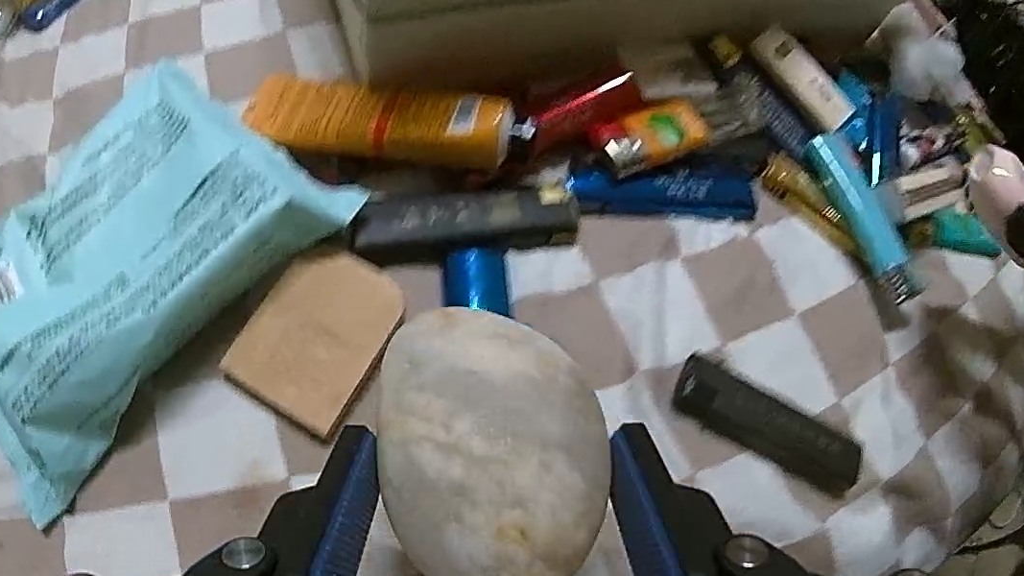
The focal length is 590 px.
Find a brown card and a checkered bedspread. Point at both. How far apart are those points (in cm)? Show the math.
Brown card: at (318, 343), depth ≈ 17.8 cm
Checkered bedspread: at (687, 295), depth ≈ 20.5 cm
Offset in the image plane ≈ 12.6 cm
Depth offset = 20.5 − 17.8 = 2.7 cm
Distance = √(offset in the image plane² + depth offset²) = √(12.6² + 2.7²) = 12.9 cm
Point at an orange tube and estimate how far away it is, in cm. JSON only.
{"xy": [390, 117], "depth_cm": 19.8}
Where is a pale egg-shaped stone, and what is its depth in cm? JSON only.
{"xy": [495, 458], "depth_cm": 10.6}
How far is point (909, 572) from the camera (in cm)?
6.2
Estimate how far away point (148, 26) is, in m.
0.232
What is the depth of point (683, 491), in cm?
9.2
